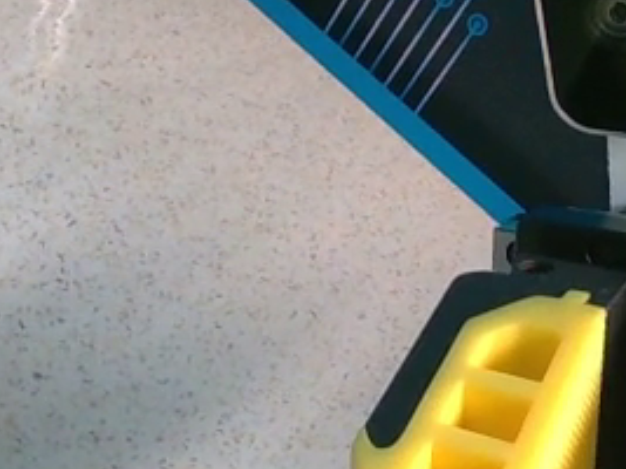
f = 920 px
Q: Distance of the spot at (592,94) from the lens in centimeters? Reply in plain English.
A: Estimated at 14.0 cm.
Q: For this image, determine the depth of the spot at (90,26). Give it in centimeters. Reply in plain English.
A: Roughly 63.6 cm.
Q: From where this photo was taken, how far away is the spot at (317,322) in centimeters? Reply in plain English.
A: 52.5 cm or so.
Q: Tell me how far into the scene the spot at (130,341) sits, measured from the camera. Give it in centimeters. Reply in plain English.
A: 45.4 cm.
